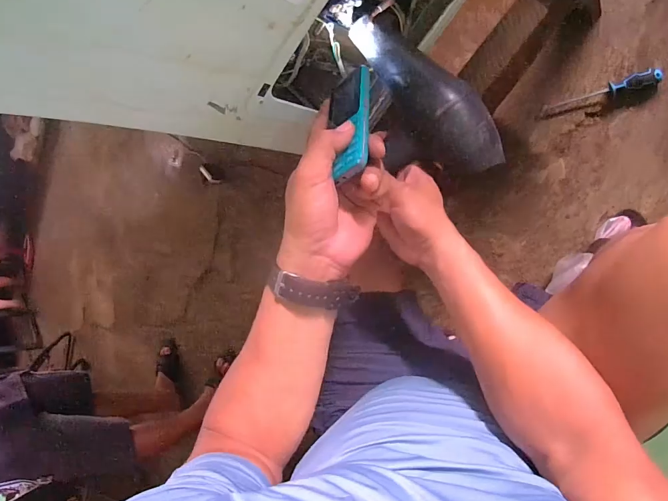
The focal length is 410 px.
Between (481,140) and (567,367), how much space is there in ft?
0.755

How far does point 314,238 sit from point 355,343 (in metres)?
0.279

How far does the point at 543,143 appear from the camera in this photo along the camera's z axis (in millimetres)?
680

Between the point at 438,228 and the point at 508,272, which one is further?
the point at 508,272

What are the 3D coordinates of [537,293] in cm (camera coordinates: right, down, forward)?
(29.7, 6.7, 55.1)

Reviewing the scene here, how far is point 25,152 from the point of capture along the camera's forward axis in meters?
2.594

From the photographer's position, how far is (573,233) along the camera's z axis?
66.8 cm

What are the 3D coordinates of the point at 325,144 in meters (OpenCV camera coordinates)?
(-0.007, -0.085, 0.324)

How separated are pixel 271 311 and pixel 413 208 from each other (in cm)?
17.1

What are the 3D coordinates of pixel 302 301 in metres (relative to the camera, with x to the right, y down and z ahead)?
(-0.026, 0.043, 0.344)

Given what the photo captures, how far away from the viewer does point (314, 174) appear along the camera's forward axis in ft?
1.044

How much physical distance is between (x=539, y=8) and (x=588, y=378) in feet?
1.346

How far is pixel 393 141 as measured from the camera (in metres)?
0.438

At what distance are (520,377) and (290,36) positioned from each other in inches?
14.06

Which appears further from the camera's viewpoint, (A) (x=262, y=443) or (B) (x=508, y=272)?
(B) (x=508, y=272)

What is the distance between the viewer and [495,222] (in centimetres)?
76.6

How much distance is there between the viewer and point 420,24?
457 mm

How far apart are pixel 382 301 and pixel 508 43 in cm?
39.2

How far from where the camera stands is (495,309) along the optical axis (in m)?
0.350

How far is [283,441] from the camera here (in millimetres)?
378
